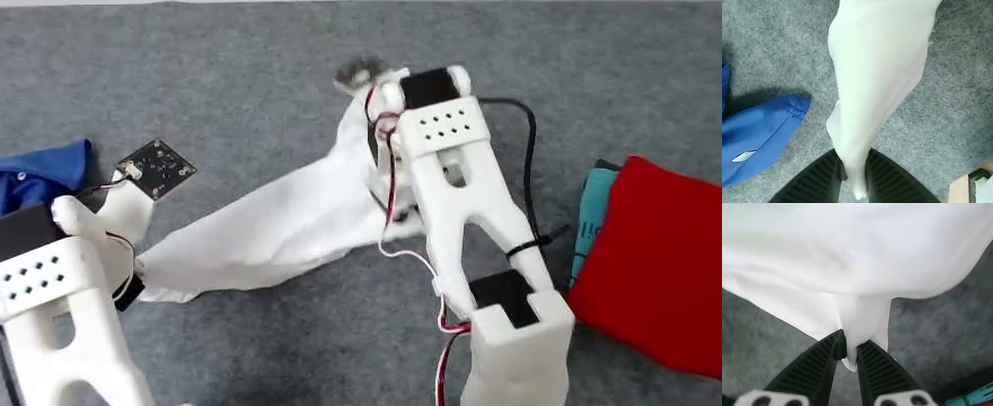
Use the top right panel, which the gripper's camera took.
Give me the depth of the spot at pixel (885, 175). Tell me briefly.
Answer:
The range from the camera to the spot at pixel (885, 175) is 10.5 centimeters.
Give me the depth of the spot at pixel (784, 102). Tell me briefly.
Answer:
The range from the camera to the spot at pixel (784, 102) is 20.4 centimeters.
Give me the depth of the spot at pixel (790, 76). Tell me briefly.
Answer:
The range from the camera to the spot at pixel (790, 76) is 21.4 centimeters.
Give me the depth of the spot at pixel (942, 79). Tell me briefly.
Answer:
The range from the camera to the spot at pixel (942, 79) is 19.5 centimeters.
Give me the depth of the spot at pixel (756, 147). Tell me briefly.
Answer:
The range from the camera to the spot at pixel (756, 147) is 20.8 centimeters.
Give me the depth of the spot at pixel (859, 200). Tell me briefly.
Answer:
The range from the camera to the spot at pixel (859, 200) is 24.6 centimeters.
